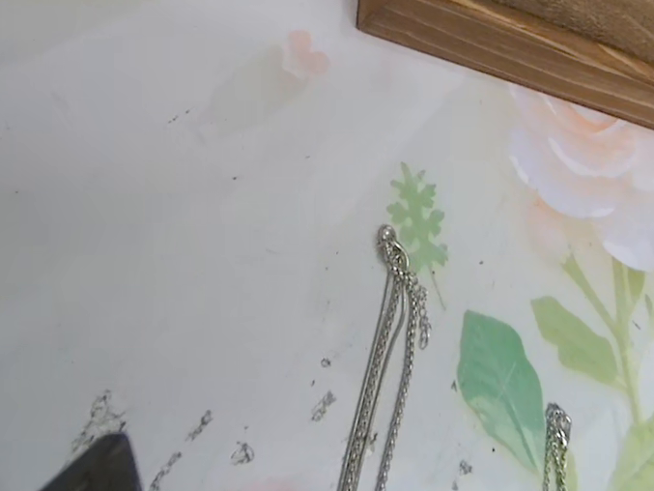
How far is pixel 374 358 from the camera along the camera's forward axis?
8.46 inches

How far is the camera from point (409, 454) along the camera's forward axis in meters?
0.215

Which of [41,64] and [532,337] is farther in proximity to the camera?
[532,337]

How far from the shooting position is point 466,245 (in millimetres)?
234

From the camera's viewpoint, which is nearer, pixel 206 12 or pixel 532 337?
pixel 206 12

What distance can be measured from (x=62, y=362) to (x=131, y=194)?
42 millimetres

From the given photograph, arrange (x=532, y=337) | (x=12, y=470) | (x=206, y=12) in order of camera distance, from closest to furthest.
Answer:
(x=12, y=470)
(x=206, y=12)
(x=532, y=337)

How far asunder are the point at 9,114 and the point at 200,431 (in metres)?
0.093

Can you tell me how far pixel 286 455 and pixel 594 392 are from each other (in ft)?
0.386

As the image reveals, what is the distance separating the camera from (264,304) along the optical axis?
206 millimetres

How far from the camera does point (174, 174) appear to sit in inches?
7.94

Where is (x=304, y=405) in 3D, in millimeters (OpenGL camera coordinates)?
(-4, -41, -206)

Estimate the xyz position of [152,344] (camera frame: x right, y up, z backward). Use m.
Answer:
(-0.043, -0.022, -0.194)

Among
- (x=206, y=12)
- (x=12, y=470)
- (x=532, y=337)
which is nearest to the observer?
(x=12, y=470)

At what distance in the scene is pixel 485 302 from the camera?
0.765 feet

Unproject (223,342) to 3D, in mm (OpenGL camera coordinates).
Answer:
(-26, -23, -200)

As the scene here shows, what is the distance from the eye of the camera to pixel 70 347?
7.38 inches

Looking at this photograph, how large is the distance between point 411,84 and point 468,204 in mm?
47

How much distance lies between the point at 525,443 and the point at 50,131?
17.3 centimetres

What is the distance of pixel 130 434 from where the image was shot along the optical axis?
190mm

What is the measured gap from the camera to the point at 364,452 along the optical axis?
0.210 meters

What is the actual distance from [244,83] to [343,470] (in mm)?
113
